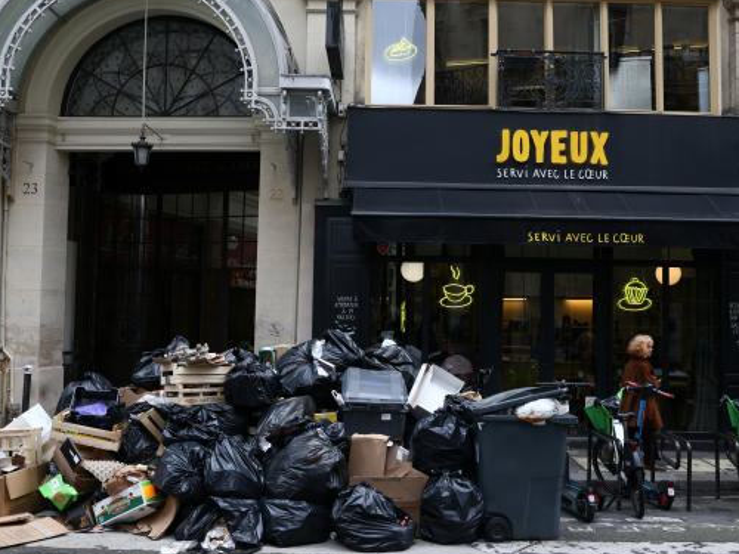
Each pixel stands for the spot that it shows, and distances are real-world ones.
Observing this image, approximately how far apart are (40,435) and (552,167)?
7640 mm

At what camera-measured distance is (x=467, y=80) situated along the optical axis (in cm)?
1195

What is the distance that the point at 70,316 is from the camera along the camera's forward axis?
13.3 meters

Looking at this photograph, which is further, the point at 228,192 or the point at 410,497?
the point at 228,192

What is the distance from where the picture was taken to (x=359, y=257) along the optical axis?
11.5 meters

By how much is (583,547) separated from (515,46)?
7890mm

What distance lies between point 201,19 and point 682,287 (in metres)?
8.45

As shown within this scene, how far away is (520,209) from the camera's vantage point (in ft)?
35.5

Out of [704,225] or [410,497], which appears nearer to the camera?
[410,497]

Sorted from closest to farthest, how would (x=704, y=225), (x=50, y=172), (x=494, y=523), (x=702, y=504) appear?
(x=494, y=523) < (x=702, y=504) < (x=704, y=225) < (x=50, y=172)

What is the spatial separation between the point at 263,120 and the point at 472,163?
3103 mm

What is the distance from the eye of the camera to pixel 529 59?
11.7 meters

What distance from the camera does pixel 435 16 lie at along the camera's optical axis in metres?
12.0

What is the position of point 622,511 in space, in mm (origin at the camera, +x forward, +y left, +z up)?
(8002, -2618, -2426)

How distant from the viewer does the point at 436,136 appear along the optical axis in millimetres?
11633

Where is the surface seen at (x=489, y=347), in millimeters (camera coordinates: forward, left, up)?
(11597, -1796, -1055)

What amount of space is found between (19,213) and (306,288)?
15.0 feet

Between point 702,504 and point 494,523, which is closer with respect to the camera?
point 494,523

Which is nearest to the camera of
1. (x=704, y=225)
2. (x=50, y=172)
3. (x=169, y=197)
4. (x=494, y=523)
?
(x=494, y=523)

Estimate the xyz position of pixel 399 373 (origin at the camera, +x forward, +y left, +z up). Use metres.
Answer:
(8.56, -0.33, -1.05)

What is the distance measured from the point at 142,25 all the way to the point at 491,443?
30.3 ft

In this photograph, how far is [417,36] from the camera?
12.0 m

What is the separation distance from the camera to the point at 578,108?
38.3ft
